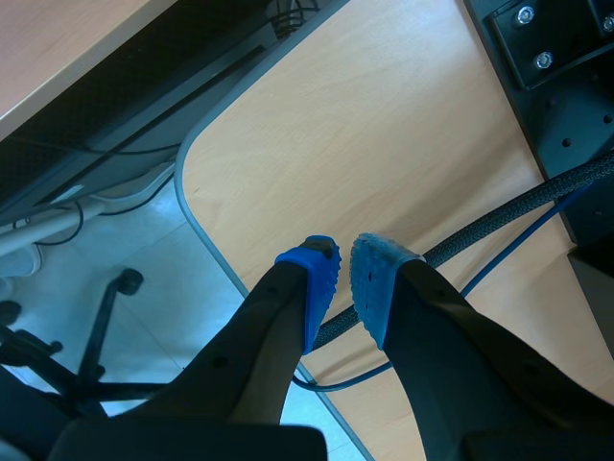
Input: Tell me the distance from the viewpoint to the point at column 219, row 295. Measure in inches.
Output: about 41.6 inches
Input: How far from the camera would you say the point at column 412, row 327 is? Measure in inches.
Output: about 3.7 inches
Input: How far is the point at column 148, row 371 from me, looking through this camera? Measure in inches.
Output: about 44.8 inches
Input: How far does the point at column 94, row 117 lie from the point of view of this shot? Measure in inches.
Output: about 16.5 inches
Input: So which is further, the point at column 271, row 318 or the point at column 67, row 60?
Output: the point at column 67, row 60
Input: please estimate depth for the point at column 394, row 178
Measure in inches.
Output: about 10.7 inches
